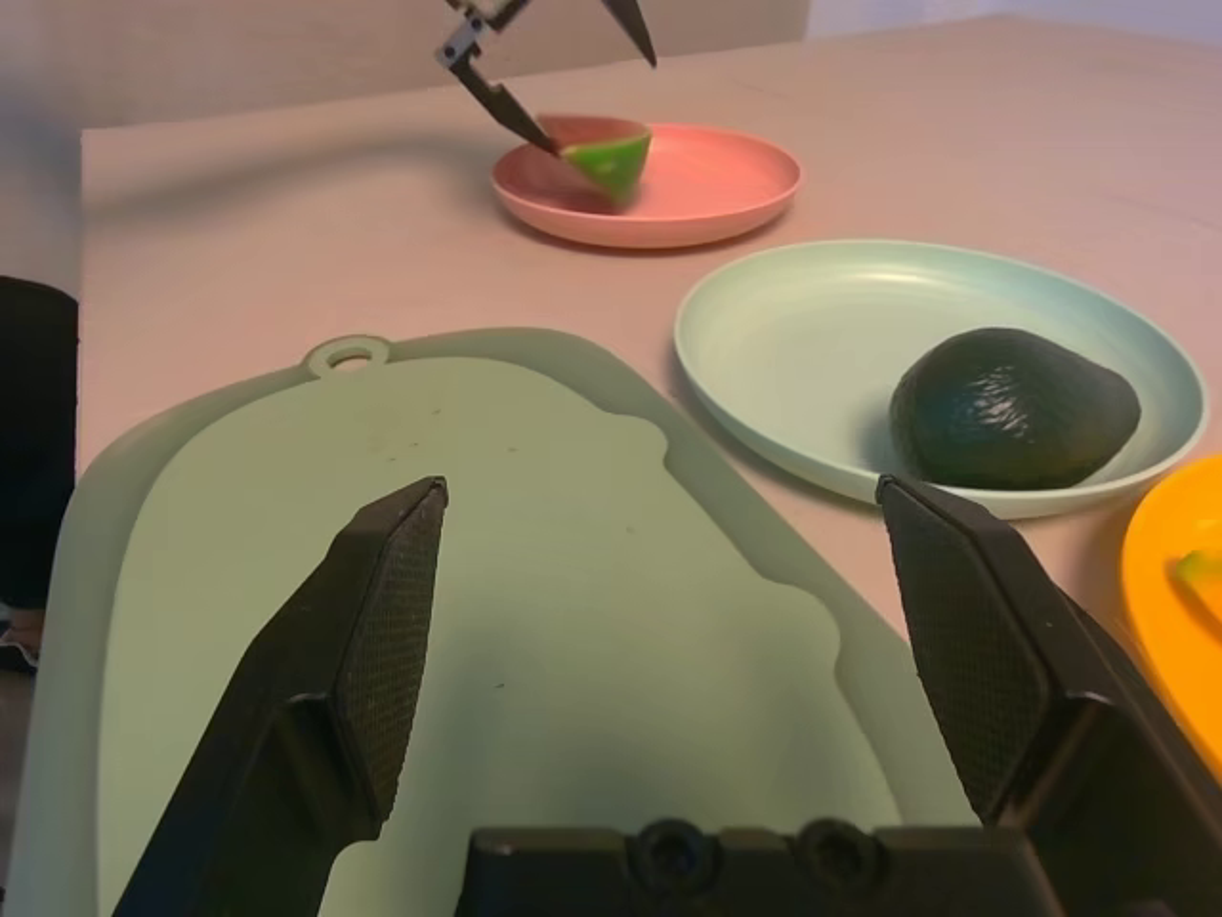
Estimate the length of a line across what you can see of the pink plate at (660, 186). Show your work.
Physical size ≈ 17.2 cm
Endpoints: (495, 186), (799, 186)
Size in the image = 799 - 495 = 304 px
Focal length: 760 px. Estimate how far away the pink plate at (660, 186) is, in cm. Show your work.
Depth = focal length · physical size / size in the image = 760 · 17.2 / 304 = 43.0 cm
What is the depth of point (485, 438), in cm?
26.3
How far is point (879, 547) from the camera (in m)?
0.230
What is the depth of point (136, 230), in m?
0.406
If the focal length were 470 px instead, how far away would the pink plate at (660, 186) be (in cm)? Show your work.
Depth = focal length · physical size / size in the image = 470 · 17.2 / 304 = 26.6 cm
